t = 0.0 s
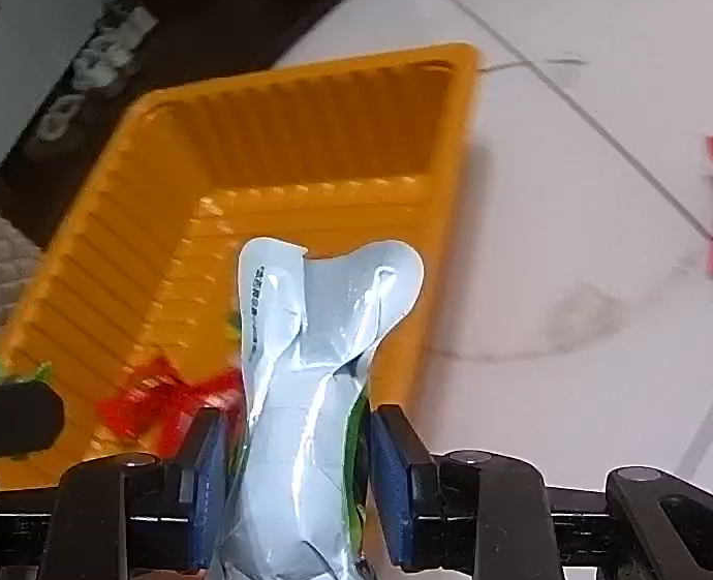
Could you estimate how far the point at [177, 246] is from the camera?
45.4 centimetres, roughly.
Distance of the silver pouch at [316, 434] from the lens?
Roughly 13.3 centimetres.
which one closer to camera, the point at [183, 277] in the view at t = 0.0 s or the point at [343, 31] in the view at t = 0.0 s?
Closer: the point at [183, 277] in the view at t = 0.0 s
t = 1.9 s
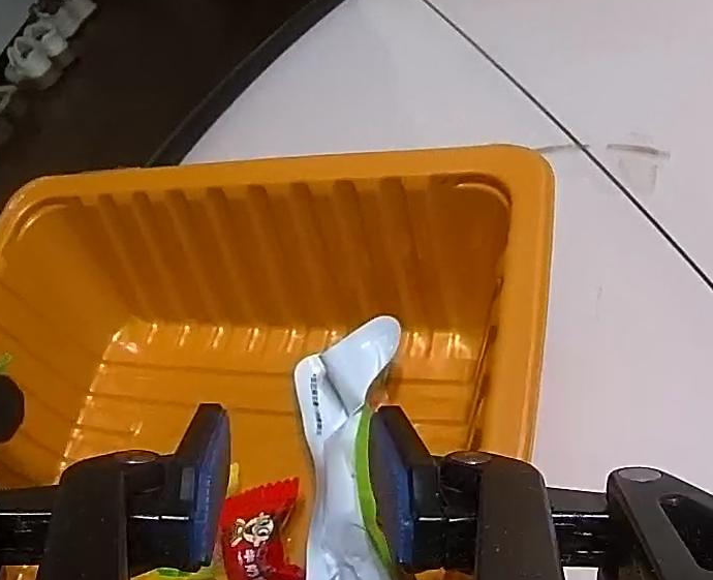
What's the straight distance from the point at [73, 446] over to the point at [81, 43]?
approx 215.7 centimetres
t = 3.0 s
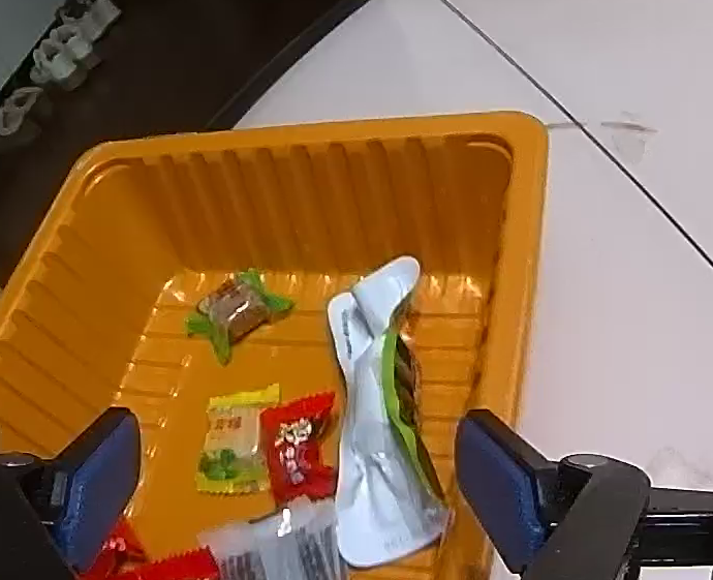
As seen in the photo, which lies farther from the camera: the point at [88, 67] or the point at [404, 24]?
The point at [88, 67] is further.
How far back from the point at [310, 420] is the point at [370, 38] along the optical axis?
18.9 centimetres behind.
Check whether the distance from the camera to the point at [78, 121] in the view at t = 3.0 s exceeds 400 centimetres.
No
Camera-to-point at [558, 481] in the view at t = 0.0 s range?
The camera is 29.3 centimetres from the point at [558, 481] in the view at t = 0.0 s.
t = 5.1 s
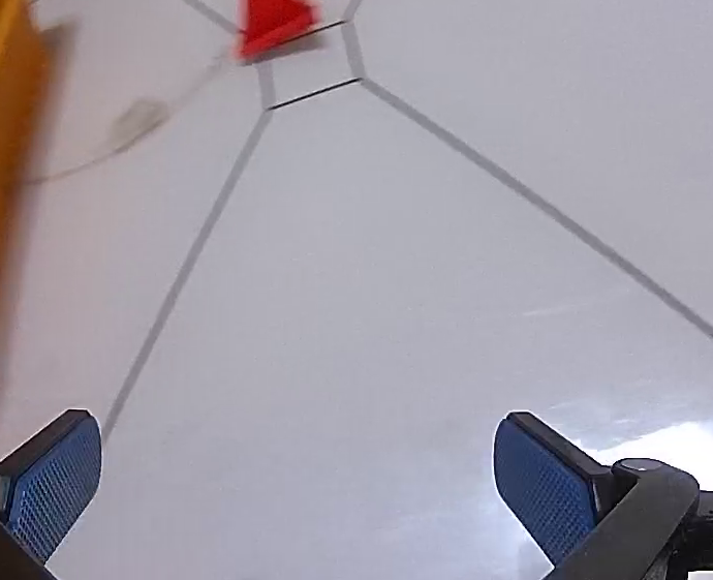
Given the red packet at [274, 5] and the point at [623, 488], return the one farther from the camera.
The red packet at [274, 5] is further.
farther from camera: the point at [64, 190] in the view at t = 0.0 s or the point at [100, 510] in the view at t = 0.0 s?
The more distant is the point at [64, 190] in the view at t = 0.0 s.
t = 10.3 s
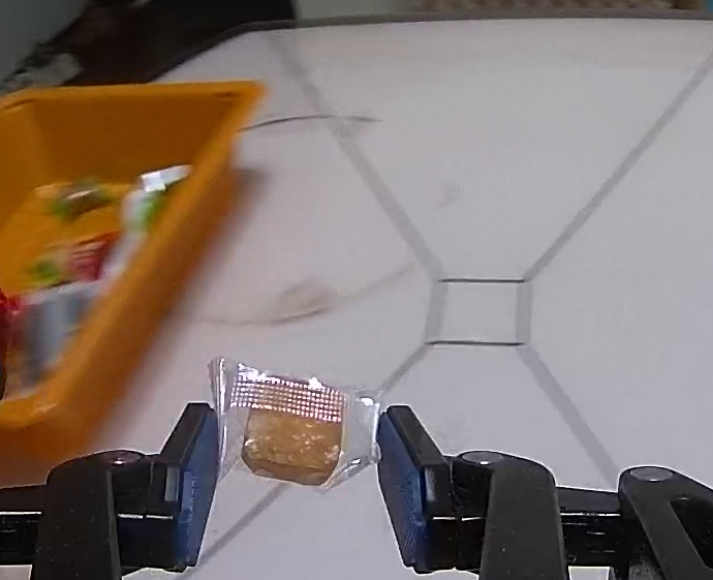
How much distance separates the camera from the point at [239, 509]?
Maybe 32.4 centimetres.
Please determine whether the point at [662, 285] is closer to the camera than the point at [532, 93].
Yes
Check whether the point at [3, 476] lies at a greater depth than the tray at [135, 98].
No
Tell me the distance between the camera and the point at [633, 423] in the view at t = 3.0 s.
Roughly 26.9 centimetres from the viewpoint.
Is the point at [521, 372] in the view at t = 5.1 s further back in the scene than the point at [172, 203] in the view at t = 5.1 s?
No
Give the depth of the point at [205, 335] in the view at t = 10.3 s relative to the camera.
Roughly 40.8 centimetres.
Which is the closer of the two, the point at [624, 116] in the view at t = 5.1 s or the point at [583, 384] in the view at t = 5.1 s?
It's the point at [583, 384] in the view at t = 5.1 s.
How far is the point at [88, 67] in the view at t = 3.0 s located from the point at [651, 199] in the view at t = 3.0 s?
That's roughly 213.2 centimetres.
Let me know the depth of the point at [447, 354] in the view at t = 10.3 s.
The depth is 37.5 centimetres.
